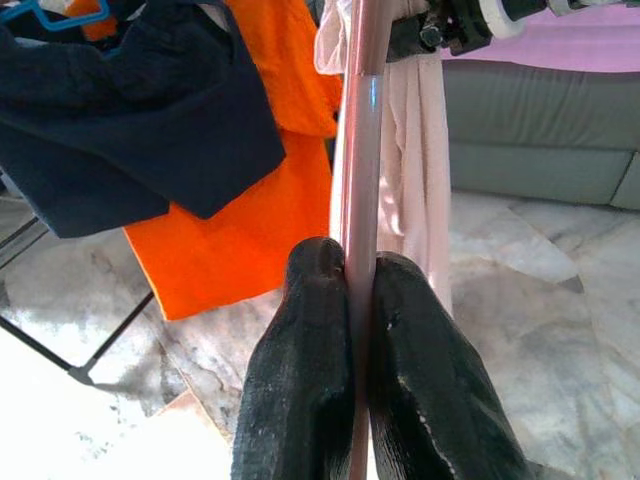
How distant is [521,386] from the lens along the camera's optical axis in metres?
0.79

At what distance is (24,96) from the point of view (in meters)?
0.51

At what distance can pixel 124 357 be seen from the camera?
97.2 cm

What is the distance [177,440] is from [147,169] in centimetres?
55.2

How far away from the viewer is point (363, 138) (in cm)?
8.2

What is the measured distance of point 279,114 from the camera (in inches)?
27.25

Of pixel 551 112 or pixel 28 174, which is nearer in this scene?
pixel 28 174

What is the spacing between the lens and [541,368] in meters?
0.81

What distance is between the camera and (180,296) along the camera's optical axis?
0.83 metres

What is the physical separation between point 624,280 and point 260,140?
86.7 cm

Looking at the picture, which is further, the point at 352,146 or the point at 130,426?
the point at 130,426

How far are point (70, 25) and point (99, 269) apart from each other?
2.887 feet

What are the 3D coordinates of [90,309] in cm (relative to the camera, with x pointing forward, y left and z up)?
(111.1, 64.5, -19.6)

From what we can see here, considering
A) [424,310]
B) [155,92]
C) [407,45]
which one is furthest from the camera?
[155,92]

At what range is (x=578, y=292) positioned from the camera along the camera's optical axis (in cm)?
91.2

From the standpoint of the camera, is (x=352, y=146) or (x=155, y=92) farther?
(x=155, y=92)

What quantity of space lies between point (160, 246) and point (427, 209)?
542mm

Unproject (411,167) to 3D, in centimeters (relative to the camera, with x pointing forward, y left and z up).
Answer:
(36.5, -7.9, 6.5)

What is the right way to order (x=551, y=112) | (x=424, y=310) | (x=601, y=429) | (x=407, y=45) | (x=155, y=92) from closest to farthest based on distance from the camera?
(x=424, y=310)
(x=407, y=45)
(x=155, y=92)
(x=601, y=429)
(x=551, y=112)

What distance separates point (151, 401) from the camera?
2.877 ft

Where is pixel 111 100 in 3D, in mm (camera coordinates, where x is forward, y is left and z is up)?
(525, 277, 181)

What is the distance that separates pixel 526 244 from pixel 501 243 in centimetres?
6.0

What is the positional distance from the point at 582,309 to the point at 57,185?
40.52 inches
